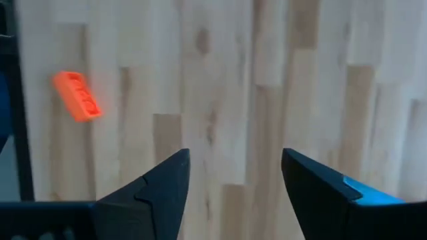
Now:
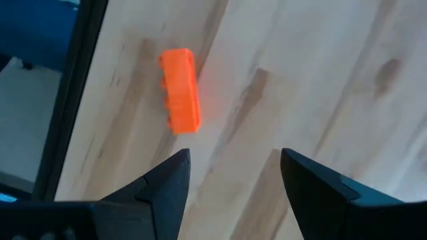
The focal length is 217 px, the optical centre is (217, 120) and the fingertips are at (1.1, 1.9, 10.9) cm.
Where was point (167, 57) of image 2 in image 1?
[55, 81]
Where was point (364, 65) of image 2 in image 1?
[185, 39]
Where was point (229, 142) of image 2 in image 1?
[124, 120]
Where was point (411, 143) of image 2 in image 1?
[241, 79]
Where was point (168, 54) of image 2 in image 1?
[55, 79]
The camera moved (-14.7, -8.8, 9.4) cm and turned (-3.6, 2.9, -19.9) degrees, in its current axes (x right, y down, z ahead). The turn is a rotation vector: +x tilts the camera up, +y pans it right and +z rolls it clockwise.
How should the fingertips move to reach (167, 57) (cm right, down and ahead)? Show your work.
Same point in image 1: (55, 81)
Lens distortion: small
Corrected for the turn = (55, 81) rotated by (3.6, -2.9, 19.9) degrees = (61, 7)
Parallax in x = 61 − 167 = -106 px
Pixels from centre = 61 − 217 = -156 px
Depth = (focal length × move right − pixels from centre × move ahead) ÷ parallax = (217 × (-14.7) − (-156) × 9.4) ÷ (-106) = (-3189.9 − (-1466.4)) ÷ (-106) = -1723.5 ÷ (-106) = 16.3 cm
Right of the camera = (x − centre x) × depth ÷ focal length = (167 − 217) × 16.3 ÷ 217 = -3.8 cm
Down from the camera = (y − centre y) × depth ÷ focal length = (57 − 120) × 16.3 ÷ 217 = -4.7 cm
Offset = (right, down, depth) − fingertips = (-3.8, -4.7, 16.3) − (1.1, 1.9, 10.9) = (-4.9, -6.6, 5.4) cm
Between the fingers? no
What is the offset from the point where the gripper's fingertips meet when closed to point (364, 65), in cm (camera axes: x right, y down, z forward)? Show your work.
Same point in image 1: (185, 39)
Lens distortion: small
Corrected for the turn = (185, 39) rotated by (3.6, -2.9, 19.9) degrees = (206, 15)
Parallax in x = 206 − 364 = -158 px
Pixels from centre = 206 − 217 = -11 px
Depth = (focal length × move right − pixels from centre × move ahead) ÷ parallax = (217 × (-14.7) − (-11) × 9.4) ÷ (-158) = (-3189.9 − (-103.4)) ÷ (-158) = -3086.5 ÷ (-158) = 19.5 cm
Right of the camera ≈ 13.4 cm
Down from the camera ≈ -5.1 cm
Offset = (right, down, depth) − fingertips = (13.4, -5.1, 19.5) − (1.1, 1.9, 10.9) = (12.3, -7.0, 8.6) cm
Between the fingers? no
